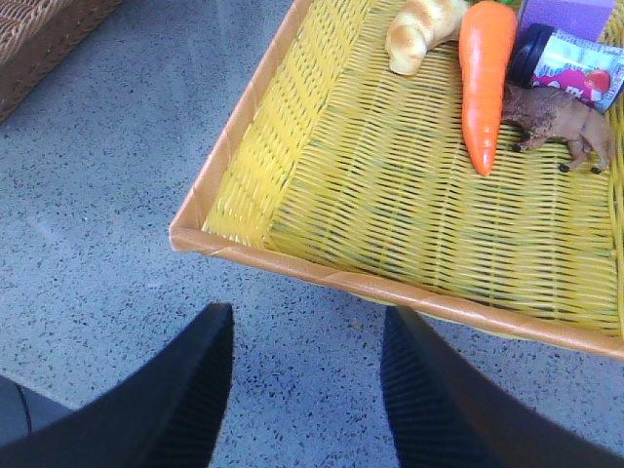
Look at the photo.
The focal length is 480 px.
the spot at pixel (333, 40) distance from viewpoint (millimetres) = 384
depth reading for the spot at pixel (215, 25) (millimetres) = 448
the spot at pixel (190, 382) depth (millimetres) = 78
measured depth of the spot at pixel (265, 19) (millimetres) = 454
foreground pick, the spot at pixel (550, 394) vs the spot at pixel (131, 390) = spot at pixel (131, 390)
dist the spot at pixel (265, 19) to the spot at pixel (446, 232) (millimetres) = 276
